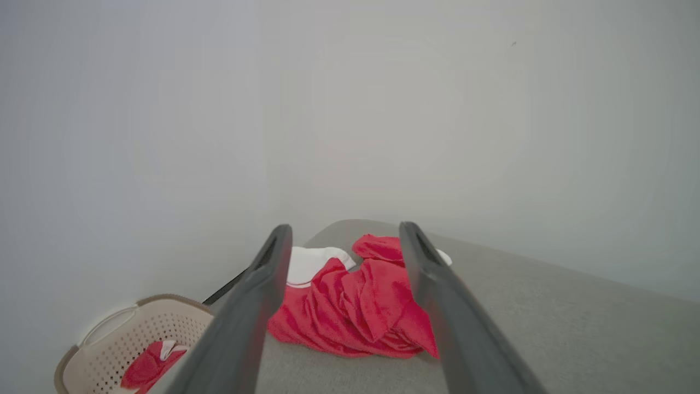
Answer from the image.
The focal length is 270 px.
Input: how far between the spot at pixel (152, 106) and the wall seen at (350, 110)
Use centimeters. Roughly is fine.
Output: Around 39 cm.
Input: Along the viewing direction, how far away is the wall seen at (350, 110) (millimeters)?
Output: Around 617 mm.
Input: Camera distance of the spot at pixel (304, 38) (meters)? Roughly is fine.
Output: Around 0.59 m.
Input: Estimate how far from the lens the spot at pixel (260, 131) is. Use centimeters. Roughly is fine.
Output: Around 75 cm.
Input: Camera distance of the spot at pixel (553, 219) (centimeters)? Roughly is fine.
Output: Around 53 cm.
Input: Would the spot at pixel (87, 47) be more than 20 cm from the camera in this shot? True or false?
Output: True.
